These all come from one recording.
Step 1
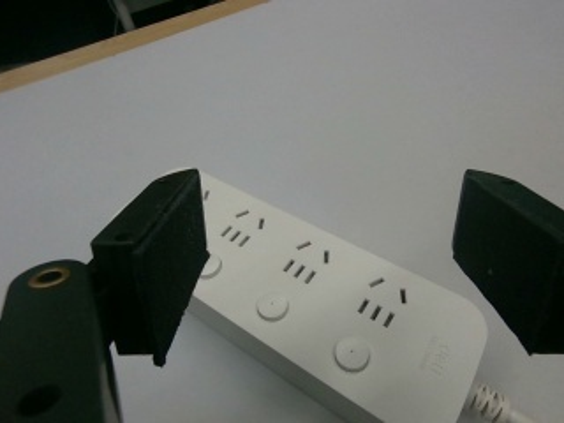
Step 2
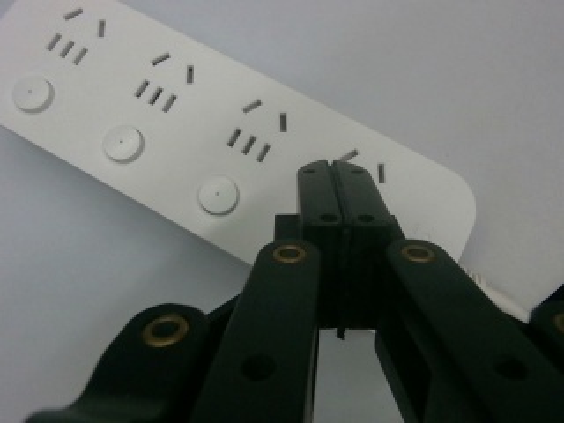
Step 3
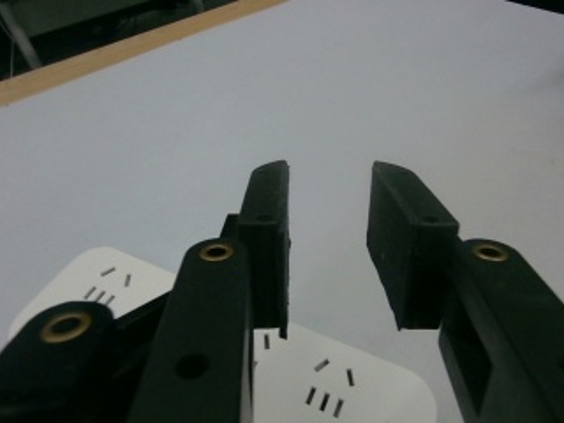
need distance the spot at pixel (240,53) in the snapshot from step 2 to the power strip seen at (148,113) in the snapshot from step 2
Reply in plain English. roughly 64mm
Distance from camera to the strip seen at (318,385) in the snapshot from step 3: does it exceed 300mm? No
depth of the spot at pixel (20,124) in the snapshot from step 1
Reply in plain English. The depth is 375mm.
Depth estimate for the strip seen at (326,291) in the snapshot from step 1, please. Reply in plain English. It's roughly 183mm from the lens.
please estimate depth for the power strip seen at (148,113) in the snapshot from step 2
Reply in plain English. 151mm.
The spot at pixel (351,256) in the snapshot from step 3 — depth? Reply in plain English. I'd say 252mm.
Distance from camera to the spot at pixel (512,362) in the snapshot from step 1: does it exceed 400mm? No
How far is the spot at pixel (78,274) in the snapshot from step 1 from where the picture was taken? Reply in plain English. The camera is 75mm from the spot at pixel (78,274) in the snapshot from step 1.
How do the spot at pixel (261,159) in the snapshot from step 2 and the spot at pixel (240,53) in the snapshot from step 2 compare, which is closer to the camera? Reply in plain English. That would be the spot at pixel (261,159) in the snapshot from step 2.
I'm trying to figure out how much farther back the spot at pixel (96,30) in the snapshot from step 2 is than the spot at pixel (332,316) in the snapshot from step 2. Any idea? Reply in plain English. Depth difference is 71mm.
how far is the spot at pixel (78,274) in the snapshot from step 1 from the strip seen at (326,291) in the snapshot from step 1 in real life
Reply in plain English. It comes to 126mm.
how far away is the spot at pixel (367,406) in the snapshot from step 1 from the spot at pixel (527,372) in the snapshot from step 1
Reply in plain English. Close to 88mm.
